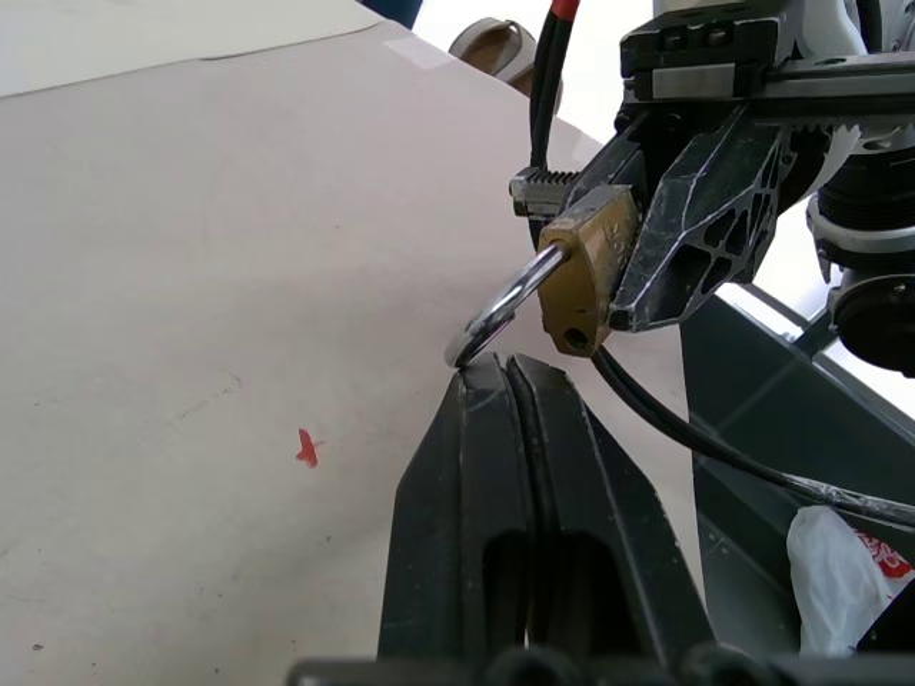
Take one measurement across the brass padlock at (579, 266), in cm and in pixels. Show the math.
Physical size ~ 3.1 cm
Opposite edges: (557, 349), (602, 184)
Apparent size = sqrt((602 - 557)**2 + (349 - 184)**2) = 171 px
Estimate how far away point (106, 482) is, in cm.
16.5
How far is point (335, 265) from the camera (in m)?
0.282
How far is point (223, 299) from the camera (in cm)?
23.4
